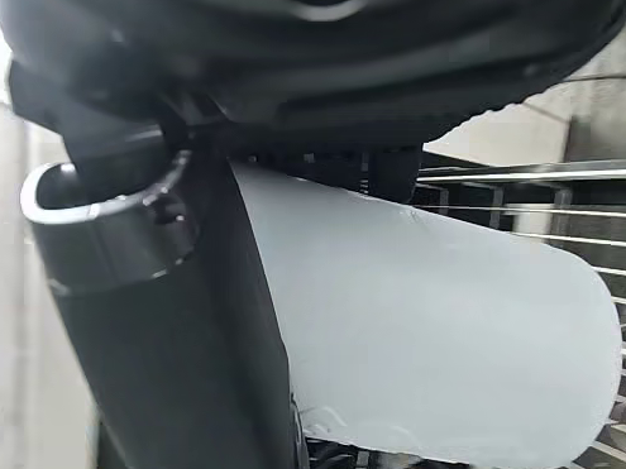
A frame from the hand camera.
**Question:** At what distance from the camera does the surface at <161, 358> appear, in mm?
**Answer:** 62 millimetres.

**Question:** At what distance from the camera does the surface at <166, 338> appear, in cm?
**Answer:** 6 centimetres.

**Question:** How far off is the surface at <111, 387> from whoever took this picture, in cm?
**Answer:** 6 centimetres.

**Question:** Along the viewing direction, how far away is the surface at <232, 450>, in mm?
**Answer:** 73 millimetres.

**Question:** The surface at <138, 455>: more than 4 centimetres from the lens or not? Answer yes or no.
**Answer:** Yes.

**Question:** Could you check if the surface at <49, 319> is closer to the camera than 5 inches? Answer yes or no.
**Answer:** No.

